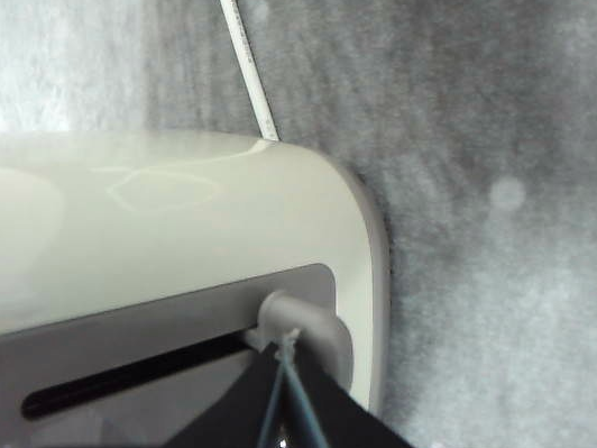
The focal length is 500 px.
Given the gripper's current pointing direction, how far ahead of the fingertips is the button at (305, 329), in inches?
0.5
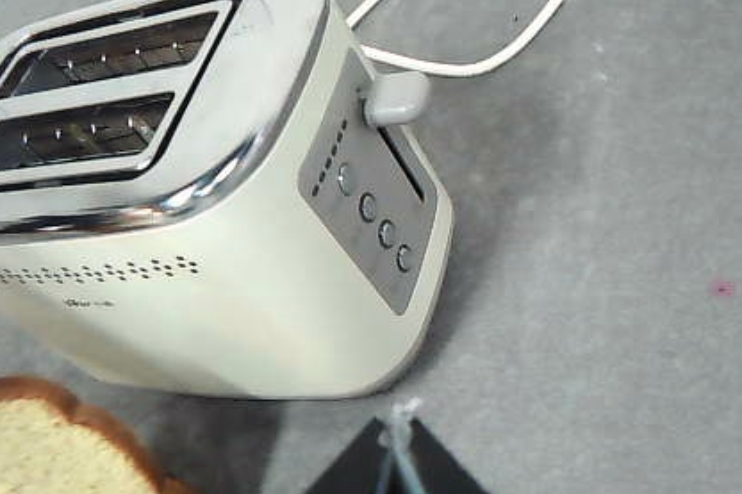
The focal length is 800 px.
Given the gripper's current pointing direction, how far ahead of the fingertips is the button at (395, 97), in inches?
10.3
